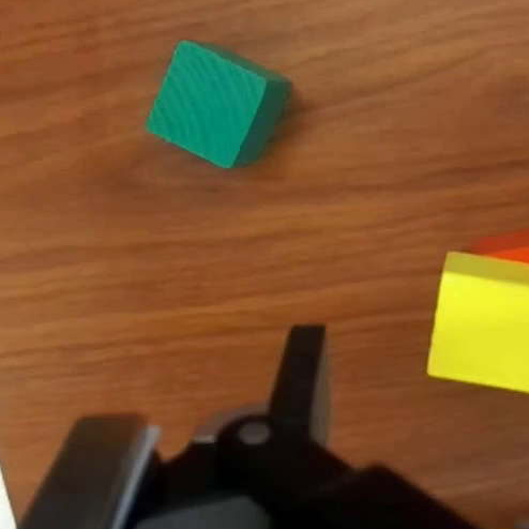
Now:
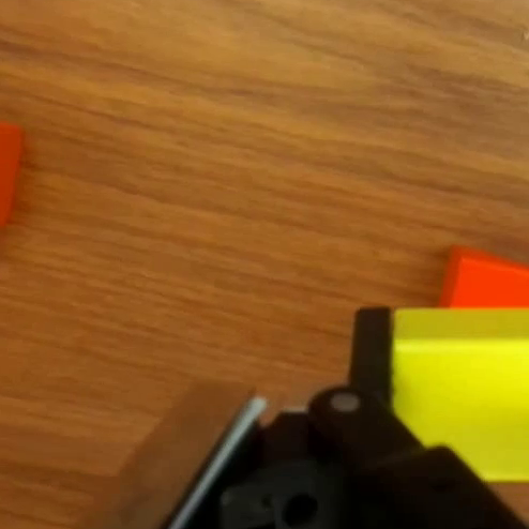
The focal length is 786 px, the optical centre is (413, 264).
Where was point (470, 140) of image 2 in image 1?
out of view
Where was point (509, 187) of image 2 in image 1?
out of view
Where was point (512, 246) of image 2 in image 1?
out of view
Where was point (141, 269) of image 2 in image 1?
out of view
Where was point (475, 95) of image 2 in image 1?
out of view
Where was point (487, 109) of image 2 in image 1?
out of view
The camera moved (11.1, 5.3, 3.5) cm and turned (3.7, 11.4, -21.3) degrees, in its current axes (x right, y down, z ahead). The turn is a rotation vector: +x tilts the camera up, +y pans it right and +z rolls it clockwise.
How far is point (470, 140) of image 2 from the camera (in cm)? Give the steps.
Match in image 1: out of view, so can't triangulate
Estimated depth ≈ 23.5 cm
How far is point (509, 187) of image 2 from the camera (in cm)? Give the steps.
Match in image 1: out of view, so can't triangulate
Estimated depth ≈ 23.7 cm
